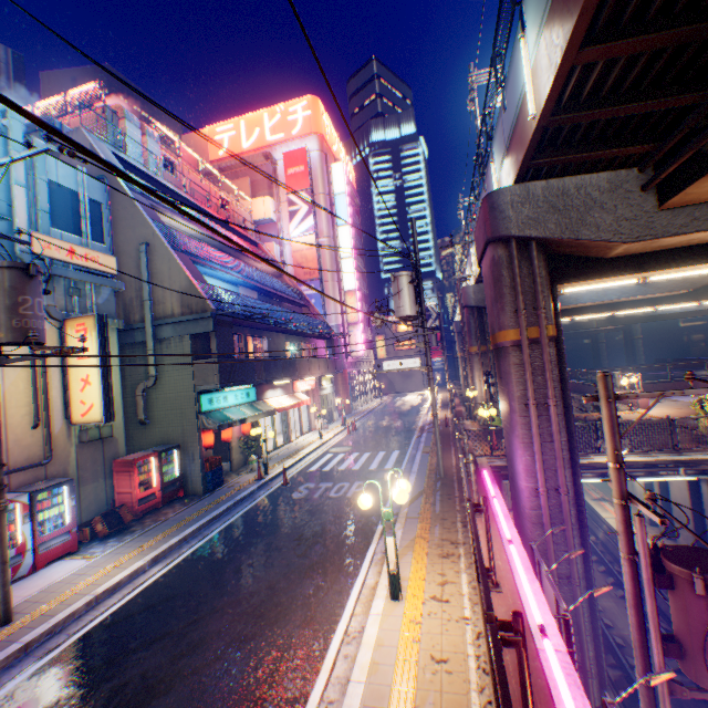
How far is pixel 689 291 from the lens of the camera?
22.1 meters

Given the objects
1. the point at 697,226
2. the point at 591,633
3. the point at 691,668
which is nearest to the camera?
the point at 691,668

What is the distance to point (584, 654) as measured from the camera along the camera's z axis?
9.95 metres

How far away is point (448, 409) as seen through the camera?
3108 centimetres

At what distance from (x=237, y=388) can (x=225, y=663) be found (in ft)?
40.4

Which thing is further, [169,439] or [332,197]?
[332,197]

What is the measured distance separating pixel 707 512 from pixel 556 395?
451 inches

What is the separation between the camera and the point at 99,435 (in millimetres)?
11805

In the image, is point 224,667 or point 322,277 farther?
point 322,277

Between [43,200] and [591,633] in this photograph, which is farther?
[43,200]

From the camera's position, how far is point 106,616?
7387mm

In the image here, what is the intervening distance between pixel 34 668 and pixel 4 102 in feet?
29.4

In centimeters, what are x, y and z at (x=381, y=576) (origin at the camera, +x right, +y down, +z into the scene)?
(57, 467, 742)

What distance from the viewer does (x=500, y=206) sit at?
34.3 ft

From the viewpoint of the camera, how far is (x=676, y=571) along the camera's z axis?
16.6 feet

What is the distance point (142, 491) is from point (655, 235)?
58.6 ft

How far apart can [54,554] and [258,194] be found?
36181 millimetres

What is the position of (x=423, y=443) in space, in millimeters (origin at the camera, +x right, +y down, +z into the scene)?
(3775, 4862, 19328)

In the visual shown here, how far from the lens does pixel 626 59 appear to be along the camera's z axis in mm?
6469

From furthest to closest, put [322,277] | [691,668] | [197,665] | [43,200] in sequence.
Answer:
[322,277]
[43,200]
[197,665]
[691,668]

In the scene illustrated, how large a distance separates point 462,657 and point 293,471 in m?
12.7

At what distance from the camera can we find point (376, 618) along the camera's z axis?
6.20 meters

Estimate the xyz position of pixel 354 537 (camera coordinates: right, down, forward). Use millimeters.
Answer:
(15, 5047, 9758)
